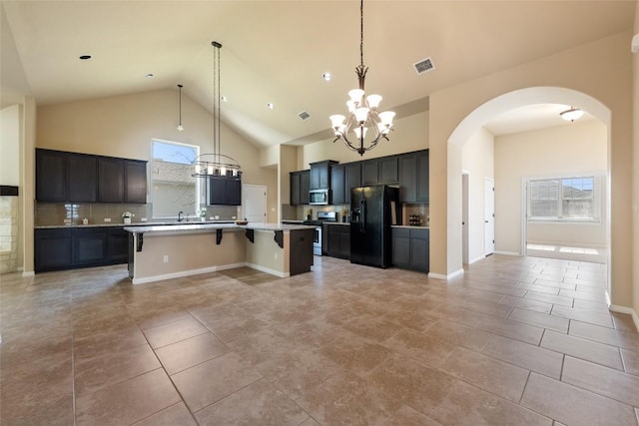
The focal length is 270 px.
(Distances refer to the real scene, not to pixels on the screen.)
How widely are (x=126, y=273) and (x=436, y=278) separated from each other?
595cm

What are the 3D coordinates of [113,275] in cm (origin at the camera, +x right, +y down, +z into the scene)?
(-393, 120, 517)

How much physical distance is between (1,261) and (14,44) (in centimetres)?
419

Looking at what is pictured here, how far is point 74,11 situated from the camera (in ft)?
10.6

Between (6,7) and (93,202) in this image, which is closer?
(6,7)

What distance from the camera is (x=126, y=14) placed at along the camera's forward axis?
11.7ft

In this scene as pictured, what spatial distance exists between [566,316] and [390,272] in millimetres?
2686

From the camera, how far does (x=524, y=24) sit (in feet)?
11.0

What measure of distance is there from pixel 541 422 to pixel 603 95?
12.7 ft

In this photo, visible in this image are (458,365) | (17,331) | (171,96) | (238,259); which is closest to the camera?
(458,365)

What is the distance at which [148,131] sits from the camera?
706 centimetres

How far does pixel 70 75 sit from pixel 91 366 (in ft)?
16.8

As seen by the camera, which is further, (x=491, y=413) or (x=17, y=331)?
(x=17, y=331)

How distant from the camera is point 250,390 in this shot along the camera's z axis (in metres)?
1.91

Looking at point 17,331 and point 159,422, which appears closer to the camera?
point 159,422

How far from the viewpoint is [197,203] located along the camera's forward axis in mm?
8086

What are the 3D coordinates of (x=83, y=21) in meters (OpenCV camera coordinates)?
(-2.98, -2.42, 3.43)

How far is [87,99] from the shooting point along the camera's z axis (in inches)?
242

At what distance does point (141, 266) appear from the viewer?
181 inches

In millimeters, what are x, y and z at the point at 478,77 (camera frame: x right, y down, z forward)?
(2515, -2144, 4285)

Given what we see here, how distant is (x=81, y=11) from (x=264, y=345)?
4.39 metres

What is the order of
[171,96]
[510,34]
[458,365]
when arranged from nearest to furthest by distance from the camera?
[458,365], [510,34], [171,96]

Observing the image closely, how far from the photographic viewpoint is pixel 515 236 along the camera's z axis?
7.48m
